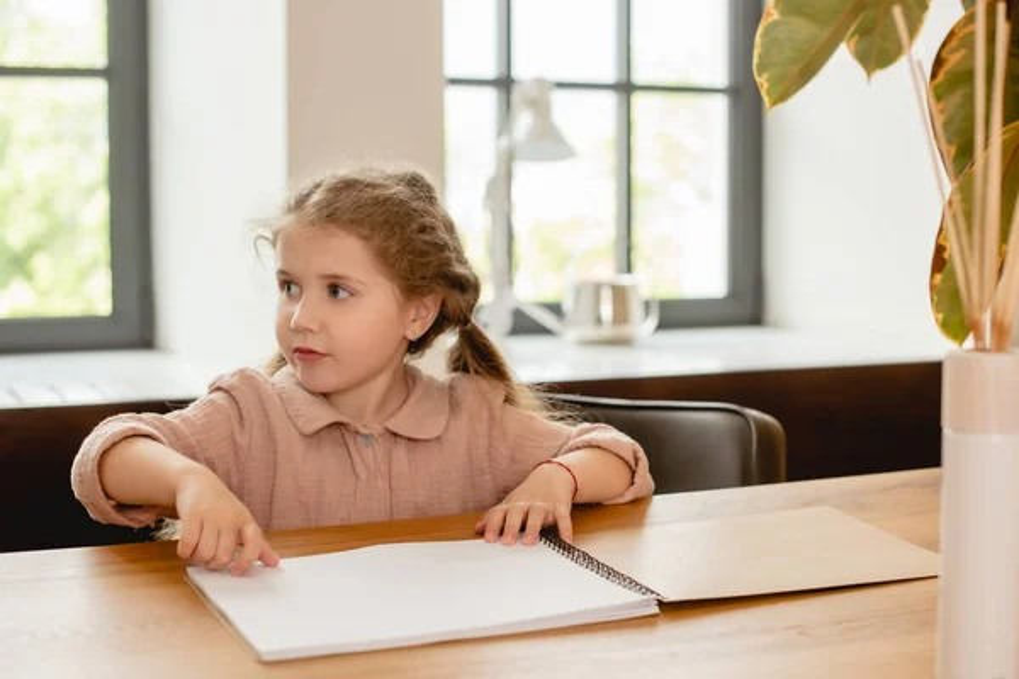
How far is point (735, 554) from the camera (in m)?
1.699
